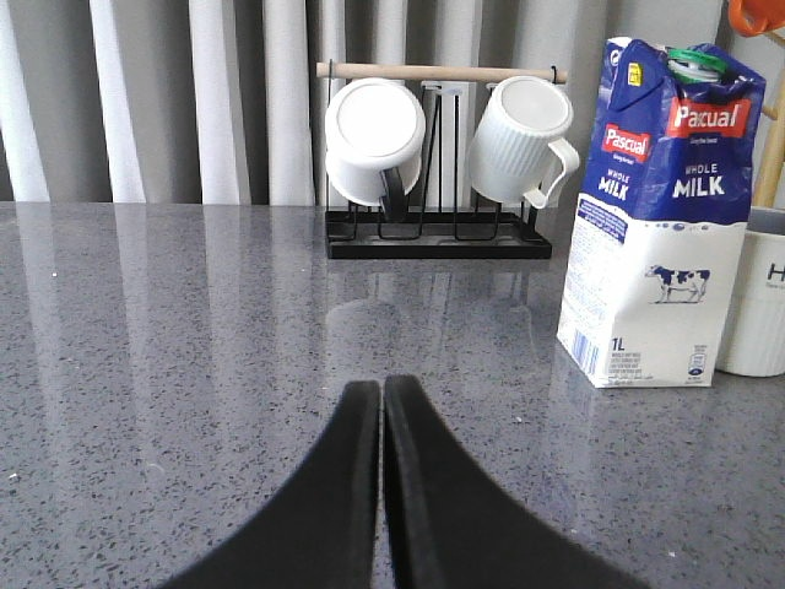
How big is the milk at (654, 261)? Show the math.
Actual span ≈ 19.4 cm
Opposite edges: (635, 387), (689, 47)
Span in pixels = √((689 - 635)² + (387 - 47)²) = 344 px
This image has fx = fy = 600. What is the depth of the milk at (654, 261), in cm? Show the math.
Depth = focal length · actual span / span in pixels = 600 · 19.4 / 344 = 33.8 cm
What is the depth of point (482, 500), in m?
0.07
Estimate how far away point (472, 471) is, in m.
0.08
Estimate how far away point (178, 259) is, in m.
0.56
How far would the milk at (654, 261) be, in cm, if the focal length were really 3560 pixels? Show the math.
Depth = focal length · actual span / span in pixels = 3560 · 19.4 / 344 = 200.8 cm
